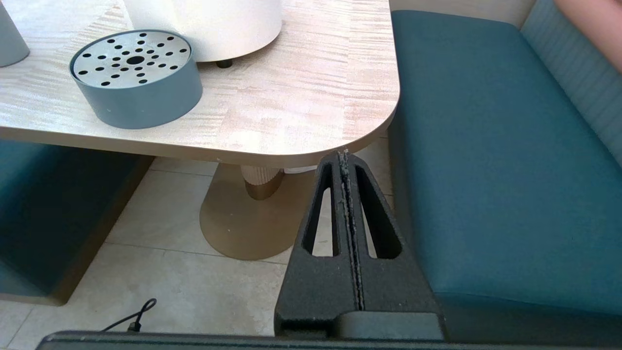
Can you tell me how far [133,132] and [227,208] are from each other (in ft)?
2.62

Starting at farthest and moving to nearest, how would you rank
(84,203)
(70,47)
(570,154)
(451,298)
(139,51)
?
1. (84,203)
2. (570,154)
3. (451,298)
4. (70,47)
5. (139,51)

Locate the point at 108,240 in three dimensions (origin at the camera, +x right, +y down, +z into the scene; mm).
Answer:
(-663, 213, 1029)

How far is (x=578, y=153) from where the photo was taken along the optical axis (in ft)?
2.25

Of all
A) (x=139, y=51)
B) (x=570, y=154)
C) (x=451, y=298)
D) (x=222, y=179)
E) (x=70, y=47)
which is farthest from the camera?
(x=222, y=179)

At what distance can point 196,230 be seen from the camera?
1049mm

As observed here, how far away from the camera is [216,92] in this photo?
0.37 m

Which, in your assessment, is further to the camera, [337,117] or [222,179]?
[222,179]

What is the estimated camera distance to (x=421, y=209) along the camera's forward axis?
61.9cm

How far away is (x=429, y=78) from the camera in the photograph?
86.4cm

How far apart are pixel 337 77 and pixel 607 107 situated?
2.575 feet

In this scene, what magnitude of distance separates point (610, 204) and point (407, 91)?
490 millimetres

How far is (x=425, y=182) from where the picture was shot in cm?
64.7

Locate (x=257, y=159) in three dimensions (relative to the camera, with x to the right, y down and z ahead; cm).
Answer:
(-5.1, -1.6, 30.8)

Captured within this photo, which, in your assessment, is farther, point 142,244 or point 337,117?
point 142,244

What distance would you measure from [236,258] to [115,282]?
361mm

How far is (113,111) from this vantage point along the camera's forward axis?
0.984 feet

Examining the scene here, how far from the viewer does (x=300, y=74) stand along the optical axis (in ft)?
1.30

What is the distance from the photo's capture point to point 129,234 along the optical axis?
1041mm

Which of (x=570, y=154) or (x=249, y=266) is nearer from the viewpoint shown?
(x=570, y=154)

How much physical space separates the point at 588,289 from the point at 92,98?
745mm

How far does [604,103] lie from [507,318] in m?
0.61

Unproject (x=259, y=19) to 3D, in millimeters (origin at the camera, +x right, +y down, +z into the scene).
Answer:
(-62, -197, 395)
